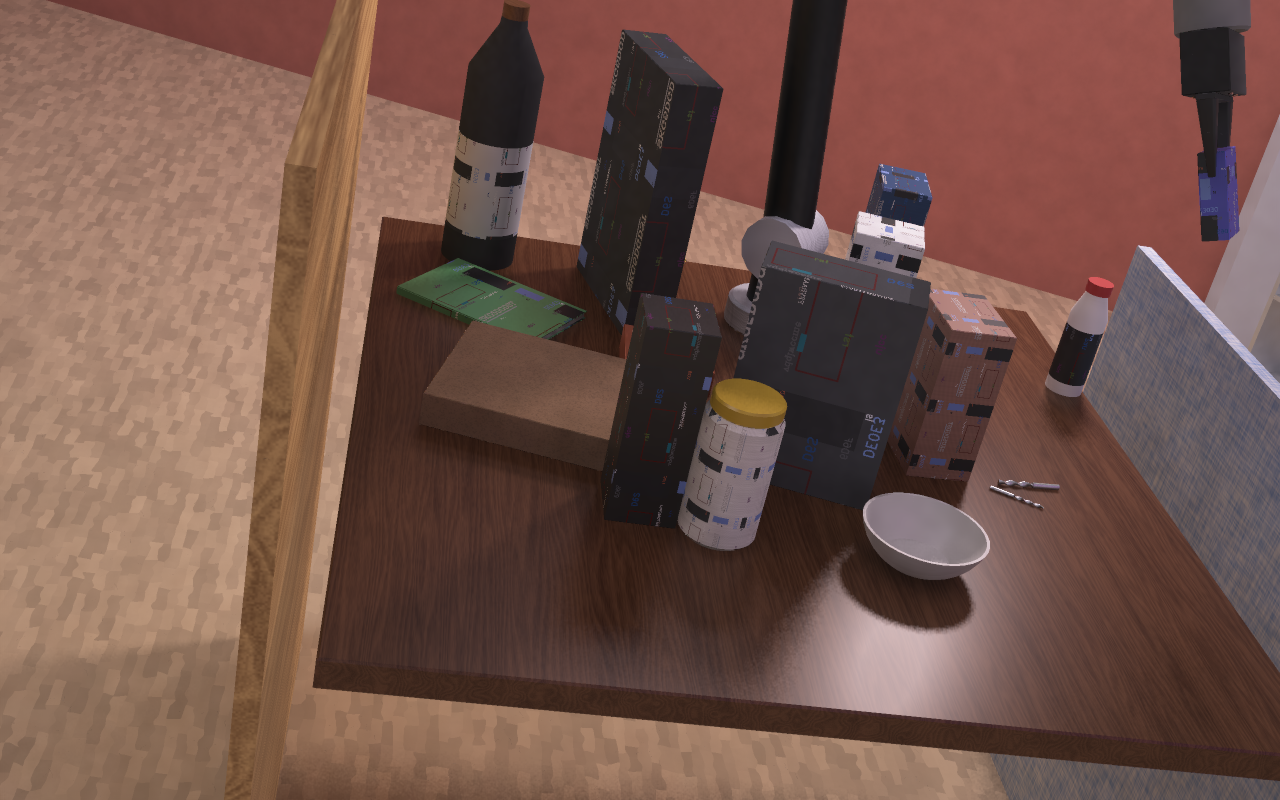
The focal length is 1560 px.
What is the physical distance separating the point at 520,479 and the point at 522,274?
0.472 metres

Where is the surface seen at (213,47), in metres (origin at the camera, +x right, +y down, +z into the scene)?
(-1.225, -1.013, 4.496)

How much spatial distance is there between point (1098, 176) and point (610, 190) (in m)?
2.440

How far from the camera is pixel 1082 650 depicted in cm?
139.6

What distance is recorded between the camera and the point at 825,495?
154.0 centimetres

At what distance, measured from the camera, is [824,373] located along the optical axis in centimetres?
148.5

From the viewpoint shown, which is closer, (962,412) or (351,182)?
(962,412)

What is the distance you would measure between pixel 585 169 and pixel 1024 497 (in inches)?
108.05

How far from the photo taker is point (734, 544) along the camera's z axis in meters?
1.417

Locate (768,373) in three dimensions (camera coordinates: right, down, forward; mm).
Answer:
(123, -25, 1497)

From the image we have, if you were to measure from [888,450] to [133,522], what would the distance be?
4.252 feet

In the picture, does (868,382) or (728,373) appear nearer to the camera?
(868,382)

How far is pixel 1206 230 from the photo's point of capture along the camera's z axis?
1.560 metres

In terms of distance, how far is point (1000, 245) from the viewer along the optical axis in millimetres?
4072

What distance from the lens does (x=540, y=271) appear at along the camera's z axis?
189.7 cm

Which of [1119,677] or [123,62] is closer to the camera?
[1119,677]

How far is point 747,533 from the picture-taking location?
1.418 m
